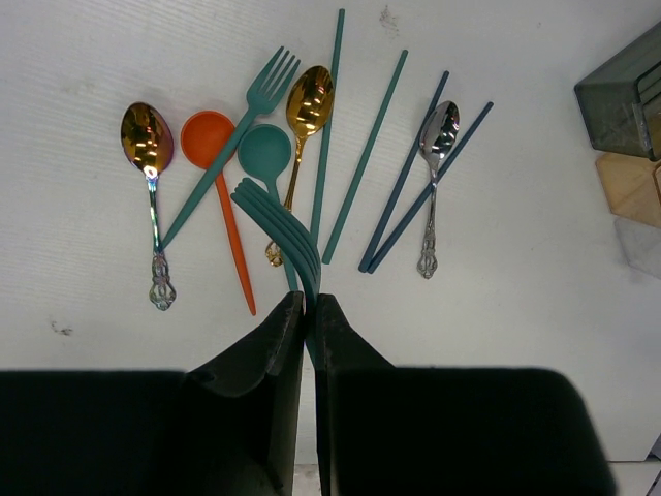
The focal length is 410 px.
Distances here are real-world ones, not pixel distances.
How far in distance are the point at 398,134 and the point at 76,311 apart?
29.9cm

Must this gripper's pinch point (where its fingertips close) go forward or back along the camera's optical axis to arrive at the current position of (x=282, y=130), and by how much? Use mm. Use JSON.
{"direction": "forward", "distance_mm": 152}

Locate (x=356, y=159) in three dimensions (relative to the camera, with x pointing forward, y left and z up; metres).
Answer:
(0.339, -0.025, 0.080)

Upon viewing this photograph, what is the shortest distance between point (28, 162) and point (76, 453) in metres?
0.318

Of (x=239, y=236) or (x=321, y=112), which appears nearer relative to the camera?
(x=321, y=112)

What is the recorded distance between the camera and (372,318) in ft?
1.306

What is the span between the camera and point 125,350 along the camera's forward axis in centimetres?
34.0

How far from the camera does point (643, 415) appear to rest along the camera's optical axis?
1.940 feet

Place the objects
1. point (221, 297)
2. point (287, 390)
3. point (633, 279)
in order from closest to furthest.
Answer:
point (287, 390)
point (221, 297)
point (633, 279)

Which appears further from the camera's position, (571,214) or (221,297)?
(571,214)

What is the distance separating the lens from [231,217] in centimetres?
32.1

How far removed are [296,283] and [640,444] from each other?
2.067 feet

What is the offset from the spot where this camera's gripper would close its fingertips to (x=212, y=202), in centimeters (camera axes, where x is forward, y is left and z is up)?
(16.9, 8.5, 5.9)

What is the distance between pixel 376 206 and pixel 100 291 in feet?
0.782

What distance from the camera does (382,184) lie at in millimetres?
353

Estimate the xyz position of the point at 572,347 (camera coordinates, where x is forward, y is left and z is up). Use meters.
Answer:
(0.496, -0.306, -0.115)

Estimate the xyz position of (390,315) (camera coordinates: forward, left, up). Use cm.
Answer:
(40.3, -6.4, -6.1)

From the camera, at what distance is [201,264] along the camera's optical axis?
333 mm

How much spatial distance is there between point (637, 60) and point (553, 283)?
0.227 meters

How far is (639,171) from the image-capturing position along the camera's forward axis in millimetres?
363

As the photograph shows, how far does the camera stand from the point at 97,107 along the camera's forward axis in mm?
275

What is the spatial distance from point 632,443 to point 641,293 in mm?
272

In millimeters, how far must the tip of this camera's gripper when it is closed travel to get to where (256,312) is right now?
223

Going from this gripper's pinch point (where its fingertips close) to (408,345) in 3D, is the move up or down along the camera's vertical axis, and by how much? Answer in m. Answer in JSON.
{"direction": "down", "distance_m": 0.078}

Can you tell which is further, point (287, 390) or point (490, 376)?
point (287, 390)

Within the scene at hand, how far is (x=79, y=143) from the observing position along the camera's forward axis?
10.98 inches

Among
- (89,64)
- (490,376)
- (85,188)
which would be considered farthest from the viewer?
(85,188)
